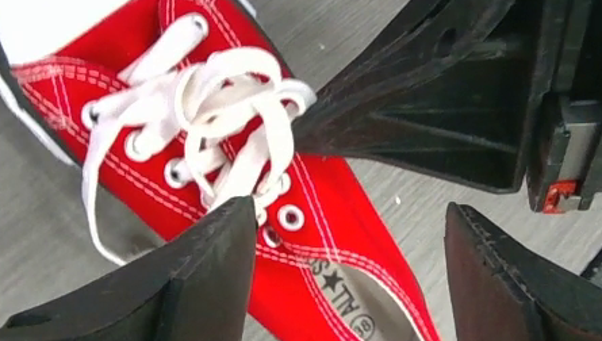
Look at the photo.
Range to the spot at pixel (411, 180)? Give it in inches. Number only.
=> 11.8
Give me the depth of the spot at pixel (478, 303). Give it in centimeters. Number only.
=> 10.6
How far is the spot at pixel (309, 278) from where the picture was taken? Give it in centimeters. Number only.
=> 23.0
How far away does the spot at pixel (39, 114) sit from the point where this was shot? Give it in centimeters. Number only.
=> 19.9
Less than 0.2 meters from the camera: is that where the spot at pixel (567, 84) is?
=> Yes.
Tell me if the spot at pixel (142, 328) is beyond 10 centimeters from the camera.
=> No.
